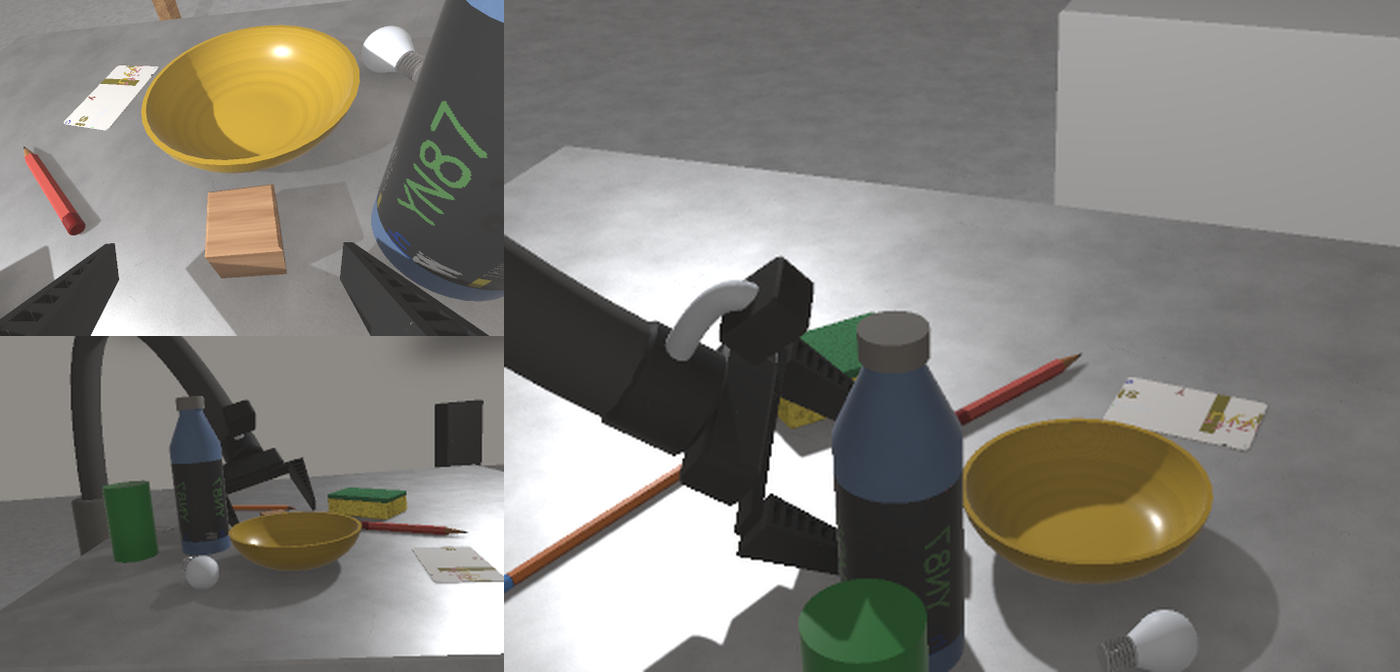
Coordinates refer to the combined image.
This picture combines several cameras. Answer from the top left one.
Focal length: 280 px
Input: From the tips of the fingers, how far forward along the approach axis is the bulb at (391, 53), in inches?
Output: 3.2 in
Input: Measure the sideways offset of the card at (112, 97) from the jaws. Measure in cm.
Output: 10.5 cm to the left
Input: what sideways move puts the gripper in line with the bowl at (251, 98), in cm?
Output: 1.7 cm to the right
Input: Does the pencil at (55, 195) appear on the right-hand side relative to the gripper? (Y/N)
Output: N
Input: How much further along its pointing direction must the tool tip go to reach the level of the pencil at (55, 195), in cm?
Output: 6.4 cm
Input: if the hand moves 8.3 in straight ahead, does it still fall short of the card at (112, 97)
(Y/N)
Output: N
